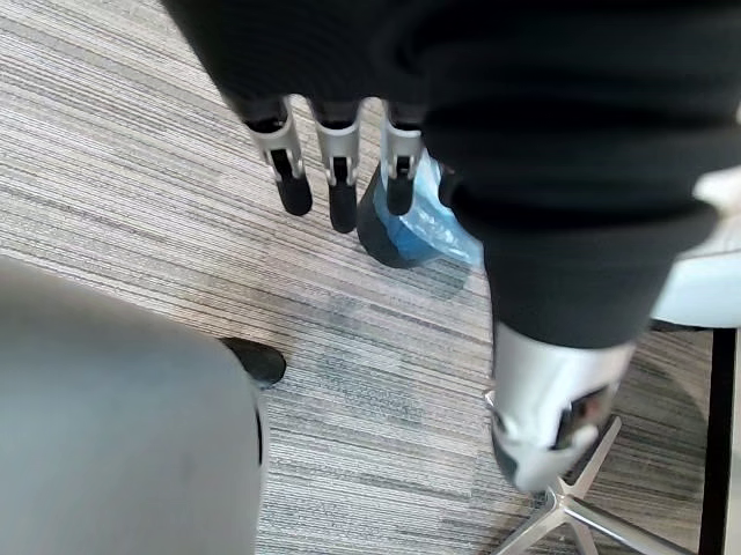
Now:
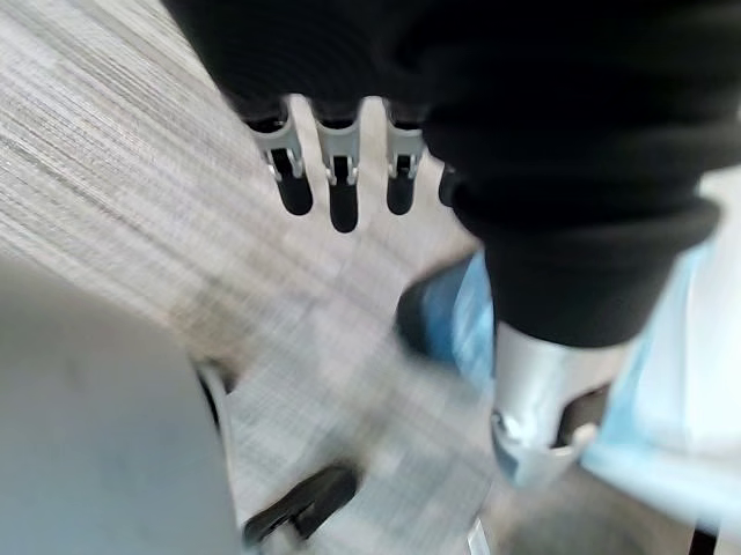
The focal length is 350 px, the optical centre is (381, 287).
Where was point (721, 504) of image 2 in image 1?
[700, 279]
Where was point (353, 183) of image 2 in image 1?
on the gripper
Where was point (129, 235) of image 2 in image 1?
[52, 215]
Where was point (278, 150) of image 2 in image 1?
on the gripper
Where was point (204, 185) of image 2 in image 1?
[109, 144]
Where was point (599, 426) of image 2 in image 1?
on the gripper
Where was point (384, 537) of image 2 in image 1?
[403, 425]
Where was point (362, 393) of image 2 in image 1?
[341, 304]
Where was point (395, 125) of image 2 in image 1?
on the gripper
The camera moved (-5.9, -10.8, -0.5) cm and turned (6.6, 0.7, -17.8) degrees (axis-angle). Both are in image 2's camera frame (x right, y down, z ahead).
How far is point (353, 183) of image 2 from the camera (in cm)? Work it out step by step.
Same point in image 1: it moves with the camera, so can't triangulate
Depth ≈ 16.2 cm
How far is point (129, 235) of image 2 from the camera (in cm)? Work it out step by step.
Same point in image 1: (52, 215)
Lens distortion: small
Corrected for the turn = (52, 215) rotated by (-6.6, -0.7, 17.8) degrees = (86, 160)
Shift in y = 160 - 235 = -75 px
Pixels from centre = 160 - 287 = -127 px
Depth = (focal length × move down - pixels from centre × move ahead) / shift = (350 × (-10.8) - (-127) × (-0.5)) / (-75) = (-3780 - 63.5) / (-75) = -3843.5 / (-75) = 51.2 cm
